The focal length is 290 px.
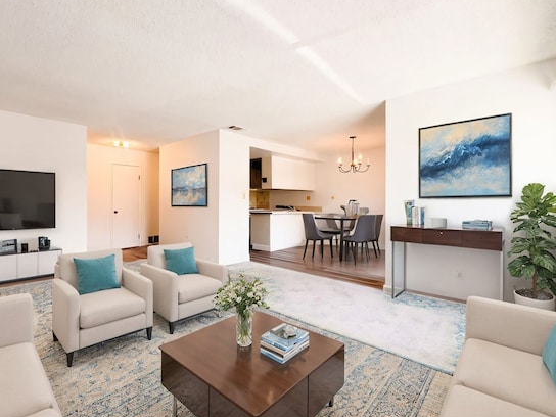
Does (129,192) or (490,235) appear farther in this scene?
(129,192)

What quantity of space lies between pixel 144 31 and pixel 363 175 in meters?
6.52

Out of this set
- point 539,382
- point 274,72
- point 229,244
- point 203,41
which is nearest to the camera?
point 539,382

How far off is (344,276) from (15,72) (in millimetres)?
4939

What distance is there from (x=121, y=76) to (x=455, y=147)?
3.91 m

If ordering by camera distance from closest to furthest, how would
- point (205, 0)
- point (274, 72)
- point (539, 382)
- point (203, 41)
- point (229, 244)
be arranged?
1. point (539, 382)
2. point (205, 0)
3. point (203, 41)
4. point (274, 72)
5. point (229, 244)

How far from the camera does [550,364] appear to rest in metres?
1.47

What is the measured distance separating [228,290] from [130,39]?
2232mm

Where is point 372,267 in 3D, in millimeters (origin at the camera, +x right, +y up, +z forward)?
(1693, -1052, 5466)

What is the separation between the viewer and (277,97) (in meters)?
3.83

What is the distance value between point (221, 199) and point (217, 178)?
16.2 inches

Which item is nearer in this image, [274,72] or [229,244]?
[274,72]

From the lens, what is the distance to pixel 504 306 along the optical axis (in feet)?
6.13

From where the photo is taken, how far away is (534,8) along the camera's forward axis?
2166 mm

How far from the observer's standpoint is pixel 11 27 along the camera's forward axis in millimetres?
2133

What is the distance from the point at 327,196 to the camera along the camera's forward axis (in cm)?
862

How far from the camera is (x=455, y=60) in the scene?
2.96 metres

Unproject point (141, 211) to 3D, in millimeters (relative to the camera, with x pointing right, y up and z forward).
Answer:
(-3565, -58, 7461)

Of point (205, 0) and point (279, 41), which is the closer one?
point (205, 0)

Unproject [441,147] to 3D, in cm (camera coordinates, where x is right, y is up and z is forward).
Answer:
(198, 75, 368)

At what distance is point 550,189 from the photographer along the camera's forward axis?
3103 millimetres

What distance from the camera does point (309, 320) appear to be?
3056 millimetres

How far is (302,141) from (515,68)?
3.97m
